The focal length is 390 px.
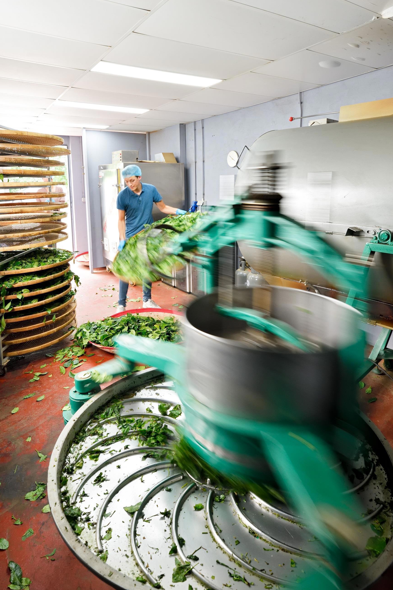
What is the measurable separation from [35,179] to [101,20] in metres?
12.4

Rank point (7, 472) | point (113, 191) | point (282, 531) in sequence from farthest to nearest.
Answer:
1. point (113, 191)
2. point (7, 472)
3. point (282, 531)

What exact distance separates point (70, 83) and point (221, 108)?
8.16 feet

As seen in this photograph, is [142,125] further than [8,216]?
Yes

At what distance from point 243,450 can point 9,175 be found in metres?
3.70

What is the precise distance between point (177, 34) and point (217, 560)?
12.3 feet

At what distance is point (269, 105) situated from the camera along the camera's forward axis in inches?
231

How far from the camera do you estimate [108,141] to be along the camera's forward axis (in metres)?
9.05

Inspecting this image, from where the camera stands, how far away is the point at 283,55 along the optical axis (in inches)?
151

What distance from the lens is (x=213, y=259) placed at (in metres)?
1.28

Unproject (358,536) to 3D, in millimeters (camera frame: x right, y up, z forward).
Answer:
(332, -494, 788)

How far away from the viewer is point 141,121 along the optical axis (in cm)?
779

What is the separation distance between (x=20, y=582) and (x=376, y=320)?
3.31m

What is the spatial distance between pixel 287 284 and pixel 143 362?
3367 millimetres

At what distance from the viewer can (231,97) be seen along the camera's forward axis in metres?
5.57

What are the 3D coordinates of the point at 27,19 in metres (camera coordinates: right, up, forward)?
(-1.32, 2.15, 3.06)

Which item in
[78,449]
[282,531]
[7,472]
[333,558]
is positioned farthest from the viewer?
[7,472]

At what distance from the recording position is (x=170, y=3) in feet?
9.24

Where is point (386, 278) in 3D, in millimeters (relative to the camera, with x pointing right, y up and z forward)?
(1614, 142, 3323)

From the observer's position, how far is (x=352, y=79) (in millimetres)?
4583

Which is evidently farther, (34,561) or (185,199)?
(185,199)

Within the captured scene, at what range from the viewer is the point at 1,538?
217 centimetres

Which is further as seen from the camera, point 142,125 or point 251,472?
point 142,125
